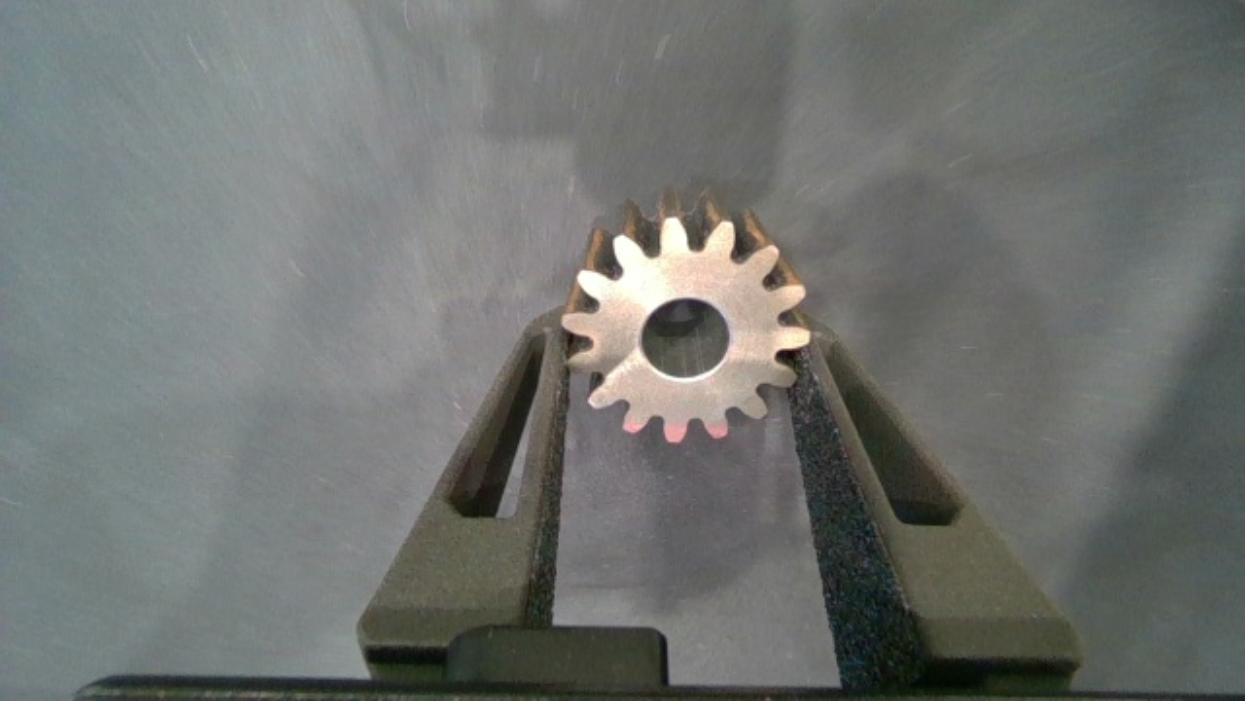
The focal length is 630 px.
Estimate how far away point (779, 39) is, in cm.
11.9
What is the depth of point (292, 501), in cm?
16.7
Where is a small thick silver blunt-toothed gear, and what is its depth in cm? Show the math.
Pixel: (689, 291)
Edge pixels: (578, 280), (779, 352)
Size in the image = sqrt((779 - 578)^2 + (352 - 280)^2) = 214 px
Actual size ≈ 3.8 cm
Distance from the camera = focal length * actual size / size in the image = 630 * 3.8 / 214 = 11.2 cm
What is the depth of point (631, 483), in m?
0.163
